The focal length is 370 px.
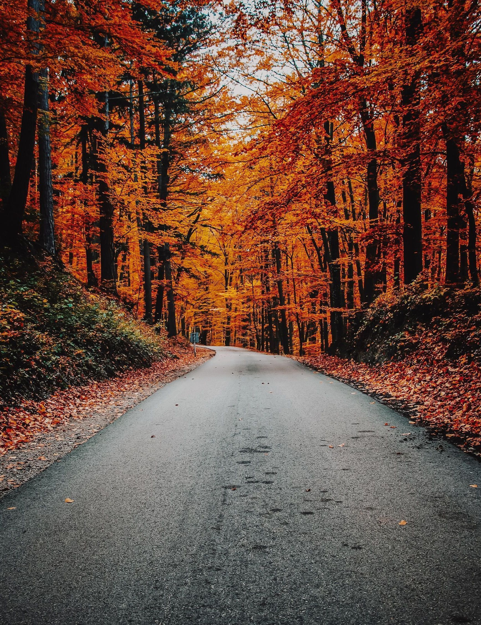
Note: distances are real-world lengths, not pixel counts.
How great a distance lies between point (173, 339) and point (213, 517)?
21576mm

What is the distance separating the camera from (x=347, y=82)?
666 centimetres

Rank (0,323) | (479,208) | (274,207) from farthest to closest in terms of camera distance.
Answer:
1. (479,208)
2. (274,207)
3. (0,323)

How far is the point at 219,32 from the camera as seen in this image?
1298 centimetres

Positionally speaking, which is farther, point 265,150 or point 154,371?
point 154,371

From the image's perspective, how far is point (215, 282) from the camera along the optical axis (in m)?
43.1

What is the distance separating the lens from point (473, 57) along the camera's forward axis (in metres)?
5.70

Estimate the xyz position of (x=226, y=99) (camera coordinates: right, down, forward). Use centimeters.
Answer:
(-52, -820, 1443)

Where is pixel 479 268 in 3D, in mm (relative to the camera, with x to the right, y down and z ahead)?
(13537, -2497, 21188)

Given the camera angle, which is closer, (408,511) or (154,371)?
(408,511)

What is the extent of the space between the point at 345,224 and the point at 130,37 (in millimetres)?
9002

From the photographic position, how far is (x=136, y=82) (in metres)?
18.8

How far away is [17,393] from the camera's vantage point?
6758mm

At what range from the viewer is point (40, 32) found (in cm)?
846

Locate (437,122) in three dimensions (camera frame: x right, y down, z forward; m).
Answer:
(3.75, -3.60, 7.11)

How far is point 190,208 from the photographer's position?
21.5m

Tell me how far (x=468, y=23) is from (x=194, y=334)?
18.4m

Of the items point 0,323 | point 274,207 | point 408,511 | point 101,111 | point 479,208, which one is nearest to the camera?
point 408,511

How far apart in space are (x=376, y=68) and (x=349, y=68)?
78 cm

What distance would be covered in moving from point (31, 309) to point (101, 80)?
6915mm

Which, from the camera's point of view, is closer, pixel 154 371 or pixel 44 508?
pixel 44 508

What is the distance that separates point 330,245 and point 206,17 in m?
11.9

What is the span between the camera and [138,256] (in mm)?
28656
